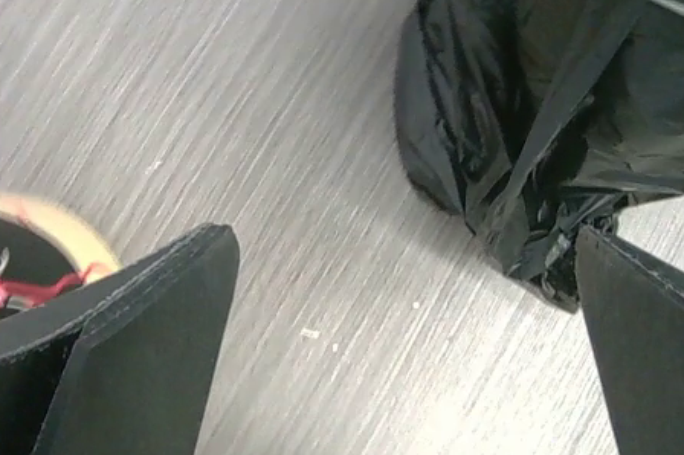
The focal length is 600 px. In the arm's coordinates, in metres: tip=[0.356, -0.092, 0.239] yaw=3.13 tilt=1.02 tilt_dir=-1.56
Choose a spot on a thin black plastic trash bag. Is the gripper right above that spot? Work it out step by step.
Thin black plastic trash bag: at (663, 12)
Spot straight below the gripper: (421, 245)
Gap right in the picture ≈ 0.059 m
Gap up in the picture ≈ 0.051 m
Picture right, in the arm's axes = (cos(yaw), sin(yaw)) = (cos(3.13), sin(3.13)) = (-1.000, 0.012)
Picture up, in the arm's axes = (-sin(yaw), cos(yaw)) = (-0.012, -1.000)
Move = gap right × picture right + gap up × picture up = 0.059 × (-1.000, 0.012) + 0.051 × (-0.012, -1.000) = (-0.060, -0.050) m
Goal = tip + move = (0.356, -0.092) + (-0.060, -0.050) = (0.296, -0.142) m
Length of the move = √((-0.060)² + (-0.050)²) = 0.078 m
Lined up (within 0.02 m)? 0.078 ≥ 0.02, so no
